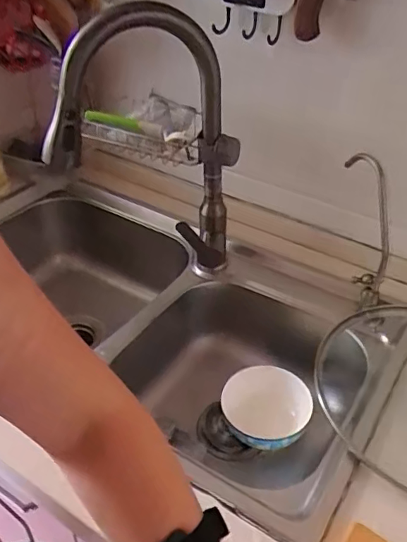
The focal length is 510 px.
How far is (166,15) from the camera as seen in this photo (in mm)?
621

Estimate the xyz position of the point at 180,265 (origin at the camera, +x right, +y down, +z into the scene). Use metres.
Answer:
(-0.045, -0.011, 0.986)

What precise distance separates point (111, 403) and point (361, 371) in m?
0.498

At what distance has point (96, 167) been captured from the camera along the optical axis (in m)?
1.137

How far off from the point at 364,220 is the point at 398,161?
0.111 m

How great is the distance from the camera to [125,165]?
109.5 centimetres

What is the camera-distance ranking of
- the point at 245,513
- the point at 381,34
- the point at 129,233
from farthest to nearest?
1. the point at 129,233
2. the point at 381,34
3. the point at 245,513

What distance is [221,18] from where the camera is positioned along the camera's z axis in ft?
2.582

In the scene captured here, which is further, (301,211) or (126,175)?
(126,175)

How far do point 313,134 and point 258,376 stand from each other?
45.1 centimetres

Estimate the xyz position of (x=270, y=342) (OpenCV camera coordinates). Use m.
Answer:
(0.113, 0.120, 0.854)

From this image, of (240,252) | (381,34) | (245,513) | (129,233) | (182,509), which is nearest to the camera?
(182,509)

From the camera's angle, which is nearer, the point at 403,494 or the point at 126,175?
the point at 403,494

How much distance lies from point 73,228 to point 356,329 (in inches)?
24.94

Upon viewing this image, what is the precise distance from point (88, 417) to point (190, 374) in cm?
57.9

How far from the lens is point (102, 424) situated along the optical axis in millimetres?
339

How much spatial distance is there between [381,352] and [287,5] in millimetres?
503

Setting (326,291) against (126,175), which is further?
(126,175)

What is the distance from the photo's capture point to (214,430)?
787mm

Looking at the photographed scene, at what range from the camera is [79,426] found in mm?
341

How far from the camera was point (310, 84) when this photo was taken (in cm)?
84.1

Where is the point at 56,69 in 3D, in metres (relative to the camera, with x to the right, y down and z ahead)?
(-0.279, -0.381, 0.977)

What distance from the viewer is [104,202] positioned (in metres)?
1.043
